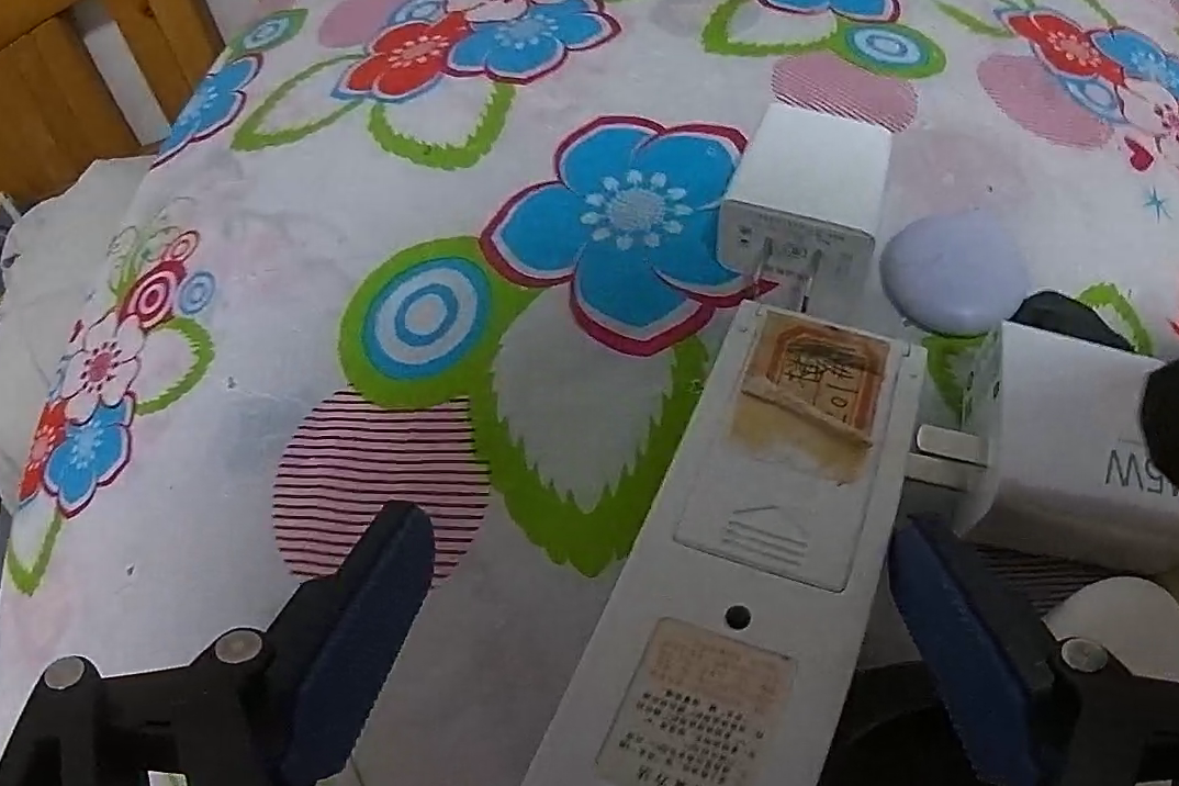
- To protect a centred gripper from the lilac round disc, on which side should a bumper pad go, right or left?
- right
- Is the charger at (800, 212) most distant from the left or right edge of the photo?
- left
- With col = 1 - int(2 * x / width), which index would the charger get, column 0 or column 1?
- column 0
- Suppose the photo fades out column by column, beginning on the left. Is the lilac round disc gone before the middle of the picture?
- no
